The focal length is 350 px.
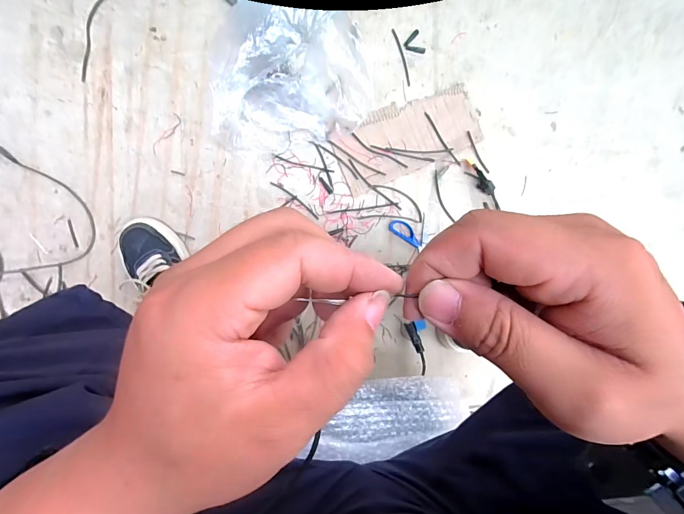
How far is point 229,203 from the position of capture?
0.668 metres

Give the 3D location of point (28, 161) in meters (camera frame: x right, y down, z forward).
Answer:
(-0.561, -0.171, 0.622)

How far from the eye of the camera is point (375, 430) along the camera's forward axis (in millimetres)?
495

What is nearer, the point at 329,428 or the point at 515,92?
the point at 329,428

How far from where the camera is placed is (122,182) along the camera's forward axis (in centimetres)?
64.3

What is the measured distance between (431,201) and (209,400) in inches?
26.14

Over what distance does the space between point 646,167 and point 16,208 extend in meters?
1.267

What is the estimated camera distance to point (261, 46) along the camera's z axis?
1.765 ft

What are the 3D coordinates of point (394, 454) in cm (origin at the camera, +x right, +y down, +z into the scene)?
(6.9, 25.9, 45.7)

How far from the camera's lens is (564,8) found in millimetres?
742

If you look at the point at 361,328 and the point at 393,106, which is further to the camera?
the point at 393,106

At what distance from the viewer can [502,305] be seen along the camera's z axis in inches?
4.74

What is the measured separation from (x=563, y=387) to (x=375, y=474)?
0.343 metres

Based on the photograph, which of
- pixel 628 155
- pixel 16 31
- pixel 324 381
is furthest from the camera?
pixel 628 155

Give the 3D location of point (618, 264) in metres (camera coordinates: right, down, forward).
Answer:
(0.083, 0.002, 0.105)

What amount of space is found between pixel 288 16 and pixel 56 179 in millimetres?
497

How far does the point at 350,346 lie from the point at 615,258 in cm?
8.5

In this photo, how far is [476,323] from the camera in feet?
0.397

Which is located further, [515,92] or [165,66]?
[515,92]

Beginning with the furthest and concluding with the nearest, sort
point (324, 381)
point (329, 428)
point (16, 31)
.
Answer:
point (16, 31) → point (329, 428) → point (324, 381)

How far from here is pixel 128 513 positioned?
114mm

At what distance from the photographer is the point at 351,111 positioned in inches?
24.31
